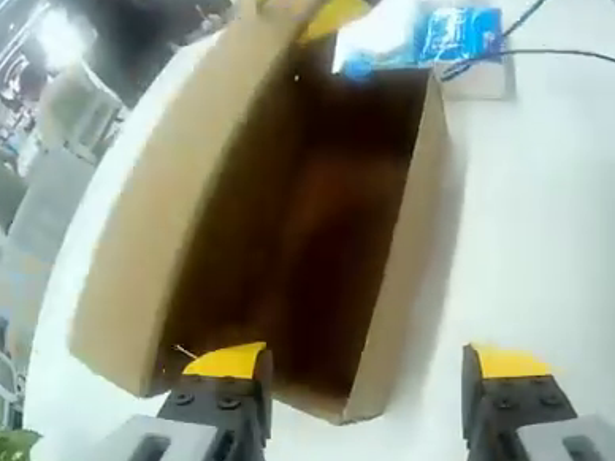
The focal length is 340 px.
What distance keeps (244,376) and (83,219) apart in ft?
2.224

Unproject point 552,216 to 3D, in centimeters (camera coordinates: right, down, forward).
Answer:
(20.3, -0.8, 22.6)

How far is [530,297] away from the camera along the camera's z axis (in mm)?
212

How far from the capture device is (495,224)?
248 millimetres

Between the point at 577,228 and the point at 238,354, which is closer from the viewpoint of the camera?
the point at 238,354

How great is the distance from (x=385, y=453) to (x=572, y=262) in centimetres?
21.1

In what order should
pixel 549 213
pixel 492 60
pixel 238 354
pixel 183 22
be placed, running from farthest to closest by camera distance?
pixel 183 22, pixel 492 60, pixel 549 213, pixel 238 354

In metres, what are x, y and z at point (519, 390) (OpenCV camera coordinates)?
(0.054, 0.045, 0.070)

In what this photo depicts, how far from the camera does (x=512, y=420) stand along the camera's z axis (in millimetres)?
59

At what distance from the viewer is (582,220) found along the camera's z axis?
0.210 m

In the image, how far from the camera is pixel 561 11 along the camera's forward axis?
0.302 m

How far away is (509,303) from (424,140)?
0.469 ft

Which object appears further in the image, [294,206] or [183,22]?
[183,22]

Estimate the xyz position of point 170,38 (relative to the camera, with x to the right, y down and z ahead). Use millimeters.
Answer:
(-878, -1118, 1670)

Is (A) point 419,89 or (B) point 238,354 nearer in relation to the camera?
(B) point 238,354

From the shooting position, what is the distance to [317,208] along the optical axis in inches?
13.06

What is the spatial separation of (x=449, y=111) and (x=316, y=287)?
8.93 inches

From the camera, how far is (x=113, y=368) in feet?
0.402

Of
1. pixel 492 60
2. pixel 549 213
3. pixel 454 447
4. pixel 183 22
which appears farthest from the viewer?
pixel 183 22

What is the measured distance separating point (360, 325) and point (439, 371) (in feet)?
0.245

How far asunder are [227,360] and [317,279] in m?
0.202

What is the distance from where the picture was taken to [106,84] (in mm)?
1769

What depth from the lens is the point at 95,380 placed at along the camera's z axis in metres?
0.380
